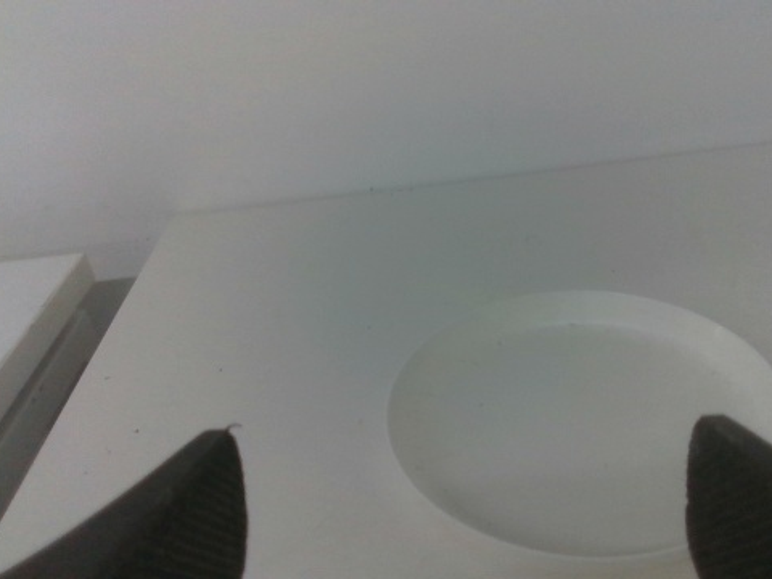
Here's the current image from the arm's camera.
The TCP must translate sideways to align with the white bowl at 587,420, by 65 mm to the right.
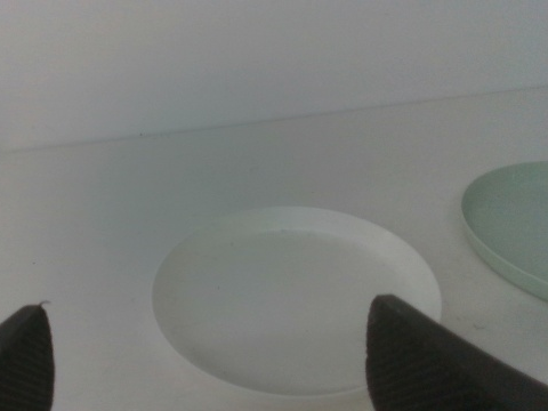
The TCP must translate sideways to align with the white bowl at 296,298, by 65 mm to the right.
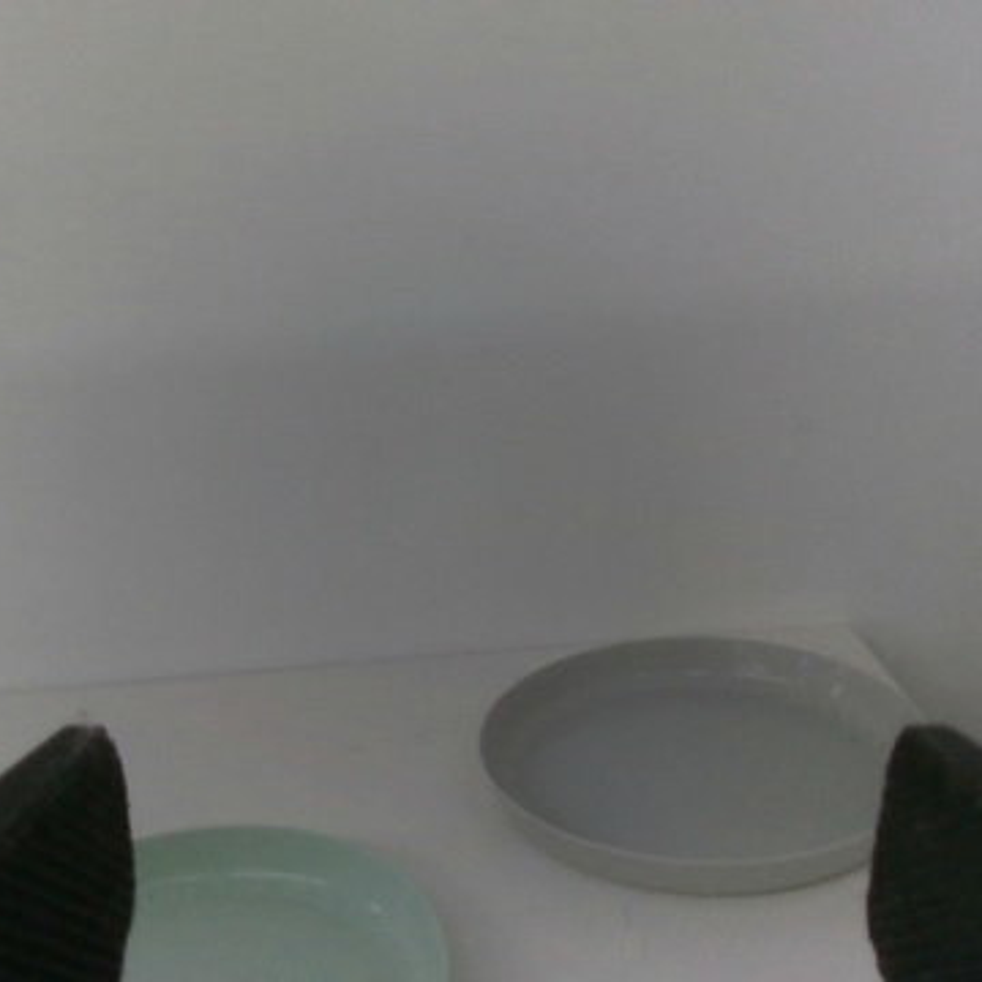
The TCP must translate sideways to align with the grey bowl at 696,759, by 109 mm to the right.
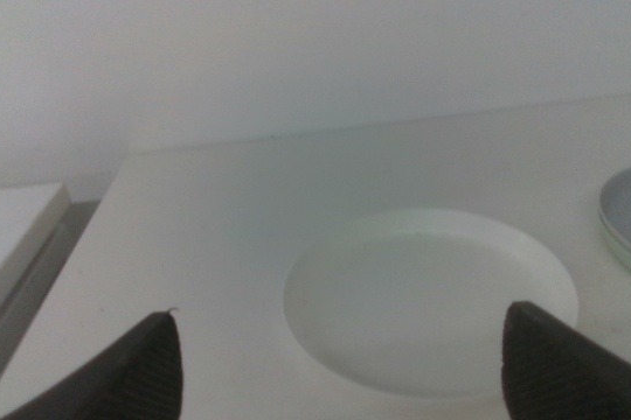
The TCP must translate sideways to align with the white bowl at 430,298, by 66 mm to the right.
